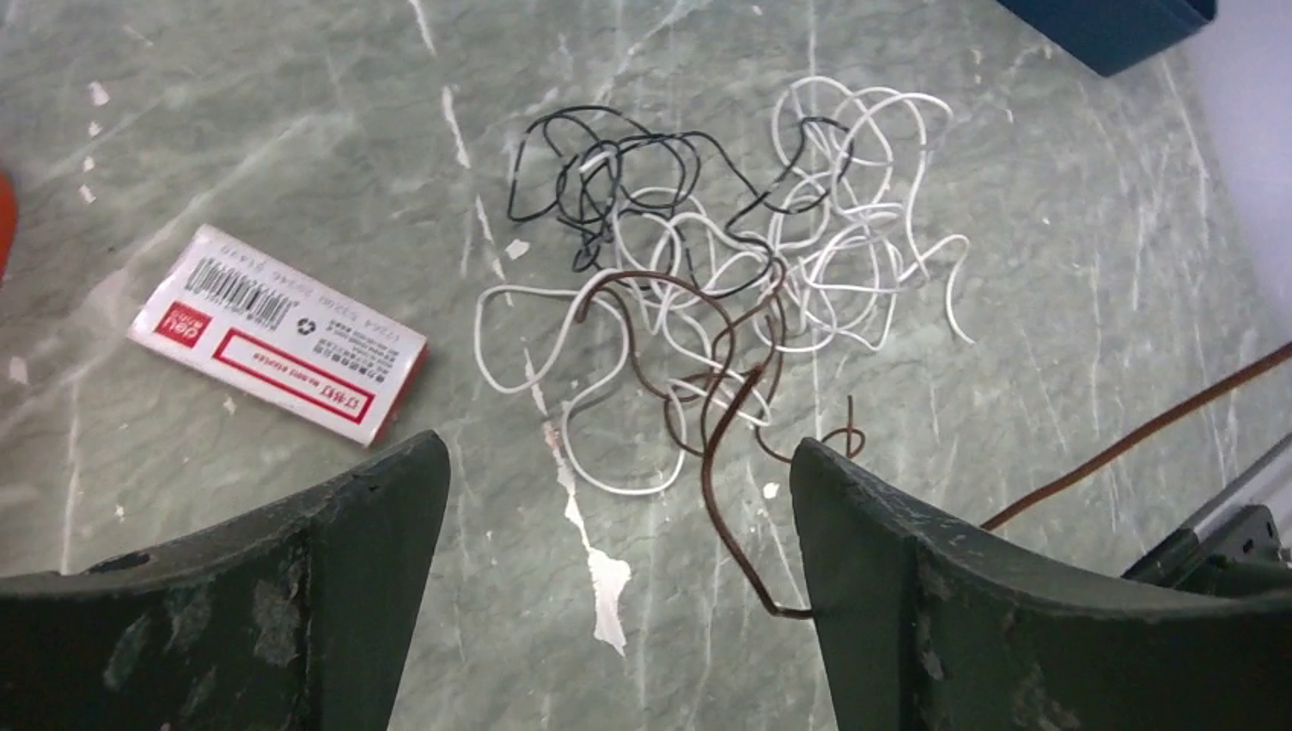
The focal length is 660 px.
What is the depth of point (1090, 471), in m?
0.384
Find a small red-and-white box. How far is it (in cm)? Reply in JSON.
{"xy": [239, 319], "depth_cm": 18.4}
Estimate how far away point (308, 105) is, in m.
0.216
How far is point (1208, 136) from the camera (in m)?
0.519
